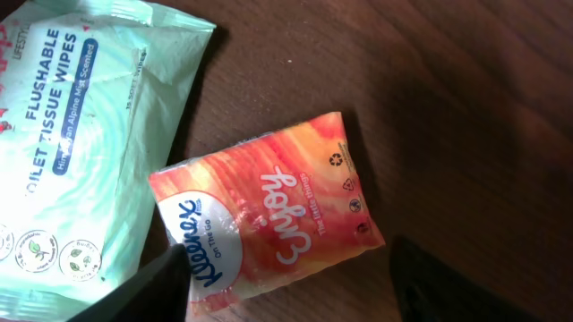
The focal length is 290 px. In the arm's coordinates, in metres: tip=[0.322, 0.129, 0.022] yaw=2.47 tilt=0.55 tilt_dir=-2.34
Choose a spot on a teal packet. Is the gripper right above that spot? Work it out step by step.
Teal packet: pixel (100, 56)
Where the gripper would land: (283, 266)
Gap right in the image ≈ -0.065 m
Gap up in the image ≈ 0.070 m
Image right, in the arm's axes = (cos(yaw), sin(yaw)) = (cos(2.47), sin(2.47)) = (-0.783, 0.622)
Image up, in the arm's axes = (-sin(yaw), cos(yaw)) = (-0.622, -0.783)
Move = gap right * image right + gap up * image up = -0.065 * (-0.783, 0.622) + 0.070 * (-0.622, -0.783) = (0.007, -0.095) m
Goal = tip + move = (0.322, 0.129) + (0.007, -0.095) = (0.329, 0.034) m
Length of the move = sqrt(0.007^2 + (-0.095)^2) = 0.095 m
Lined up (within 0.02 m)? 0.095 >= 0.02, so no
